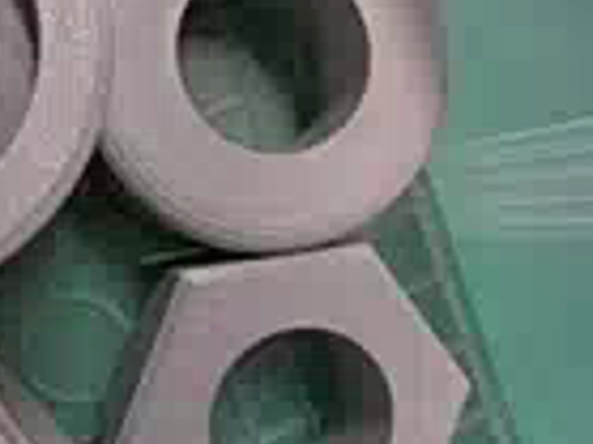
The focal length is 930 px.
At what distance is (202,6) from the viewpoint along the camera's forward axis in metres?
0.28

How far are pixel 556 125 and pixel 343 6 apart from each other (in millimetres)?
64

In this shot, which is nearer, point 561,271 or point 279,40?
point 561,271

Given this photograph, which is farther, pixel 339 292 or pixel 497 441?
pixel 497 441

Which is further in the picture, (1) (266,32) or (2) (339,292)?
(1) (266,32)

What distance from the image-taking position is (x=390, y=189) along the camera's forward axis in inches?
9.60

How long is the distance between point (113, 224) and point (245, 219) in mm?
61

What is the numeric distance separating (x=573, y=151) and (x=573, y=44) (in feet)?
0.09

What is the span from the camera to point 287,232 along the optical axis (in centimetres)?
23.7

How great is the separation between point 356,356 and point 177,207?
0.07 metres

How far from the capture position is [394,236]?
30.2 centimetres

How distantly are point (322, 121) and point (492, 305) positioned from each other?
0.265ft

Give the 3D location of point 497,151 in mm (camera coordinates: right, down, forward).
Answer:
(56, -19, 257)

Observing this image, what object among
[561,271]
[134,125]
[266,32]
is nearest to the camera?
[134,125]

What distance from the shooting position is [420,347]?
0.25 metres

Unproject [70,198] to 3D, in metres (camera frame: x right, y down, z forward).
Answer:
(-0.067, -0.006, 0.276)

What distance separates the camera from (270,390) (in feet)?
0.95

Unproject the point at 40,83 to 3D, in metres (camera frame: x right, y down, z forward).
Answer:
(-0.046, -0.025, 0.170)

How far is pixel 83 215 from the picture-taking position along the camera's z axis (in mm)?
276

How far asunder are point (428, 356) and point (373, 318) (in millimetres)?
19

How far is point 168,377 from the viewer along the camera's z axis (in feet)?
0.75

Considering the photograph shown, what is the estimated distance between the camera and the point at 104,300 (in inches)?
10.87

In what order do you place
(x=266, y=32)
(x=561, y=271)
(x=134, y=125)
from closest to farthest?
1. (x=134, y=125)
2. (x=561, y=271)
3. (x=266, y=32)
